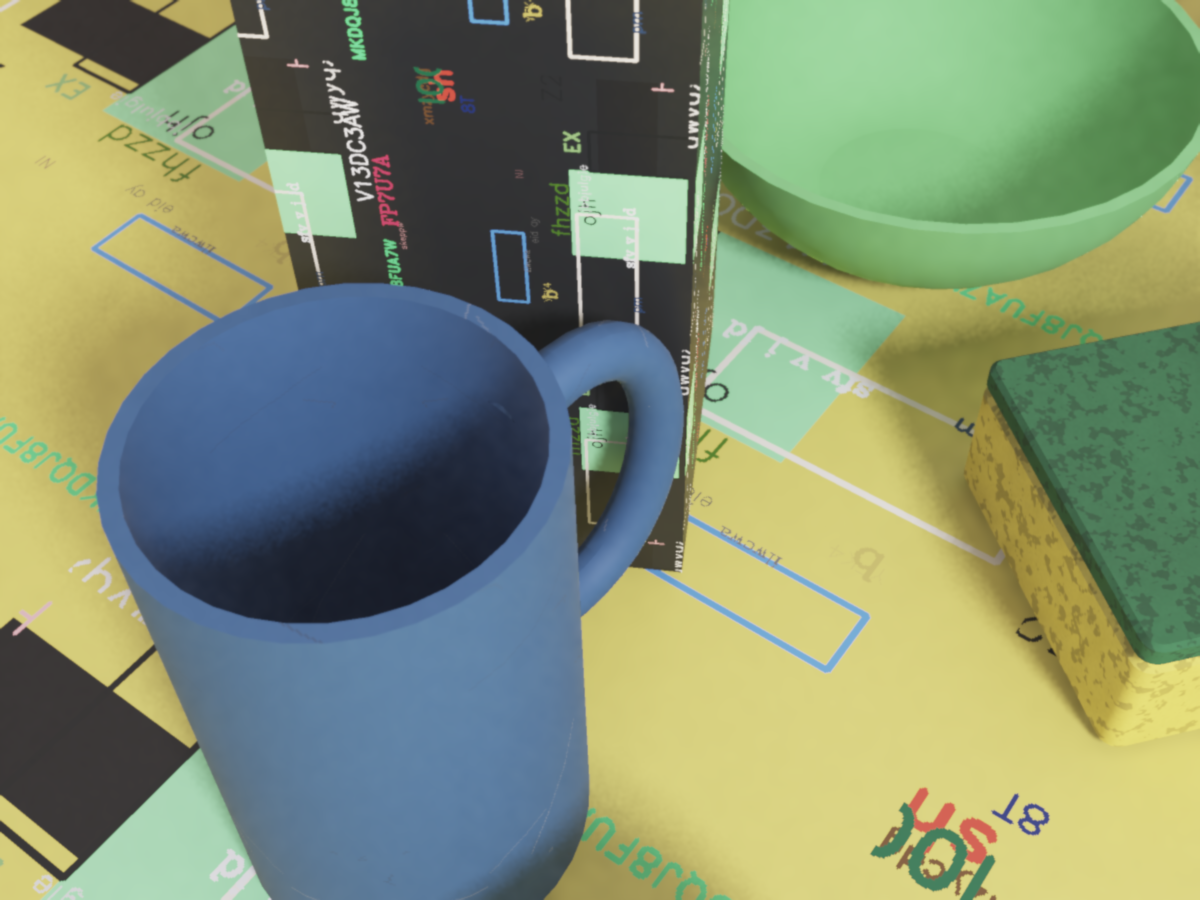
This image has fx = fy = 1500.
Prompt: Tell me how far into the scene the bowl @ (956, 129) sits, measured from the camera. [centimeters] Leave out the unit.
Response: 40.5

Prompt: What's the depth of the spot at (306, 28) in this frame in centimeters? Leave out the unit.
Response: 22.5

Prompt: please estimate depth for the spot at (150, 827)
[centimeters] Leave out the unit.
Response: 28.1

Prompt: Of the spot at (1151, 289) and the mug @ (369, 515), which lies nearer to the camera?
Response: mug @ (369, 515)

